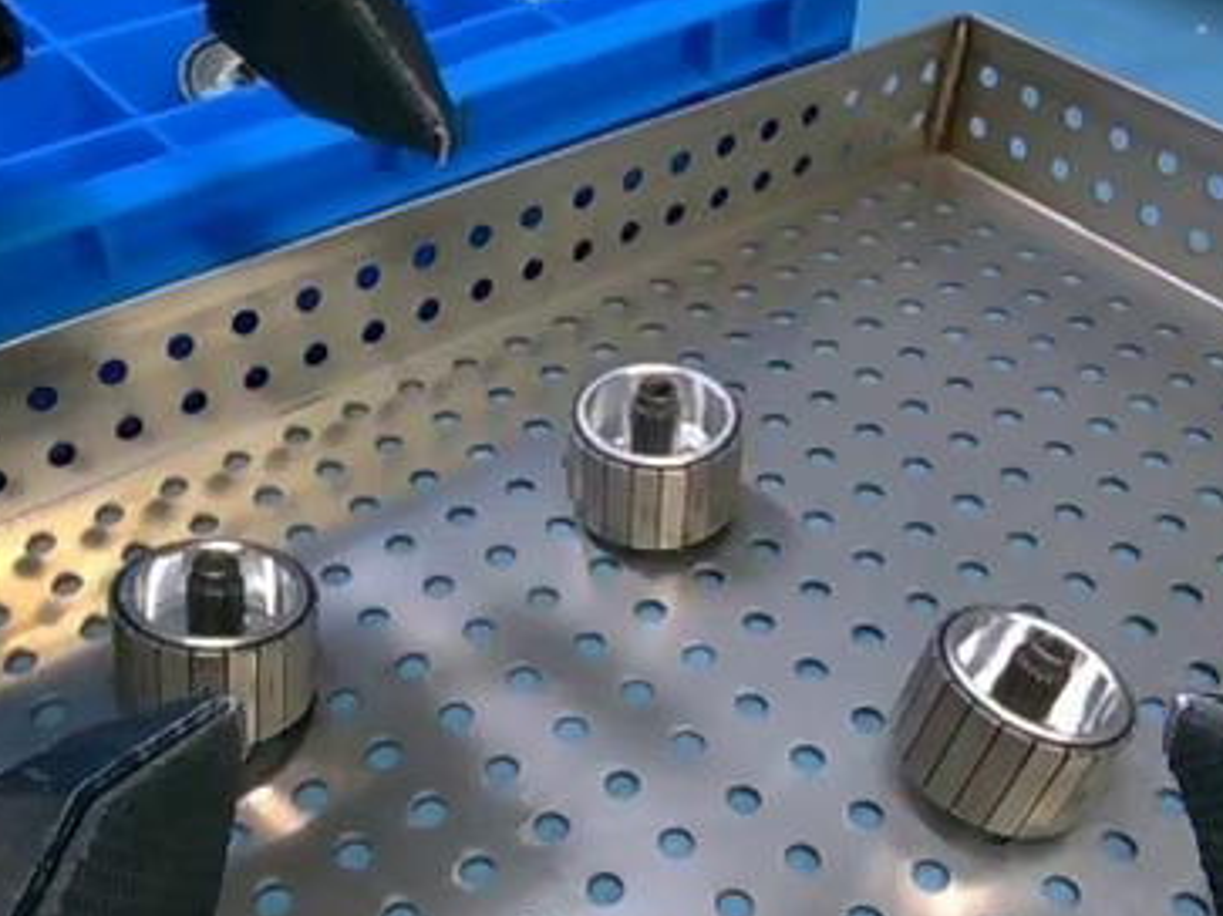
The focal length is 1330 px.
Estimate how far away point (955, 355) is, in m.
0.32
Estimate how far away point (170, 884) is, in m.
0.08
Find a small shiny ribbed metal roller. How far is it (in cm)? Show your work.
Location: (1015, 718)
Endpoints: (915, 674), (1103, 773)
Apparent size = √((1103 - 915)² + (773 - 674)²) = 212 px
Physical size ≈ 3.3 cm
Depth = focal length × physical size / apparent size = 1330 × 3.3 / 212 = 20.7 cm
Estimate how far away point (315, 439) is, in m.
0.30
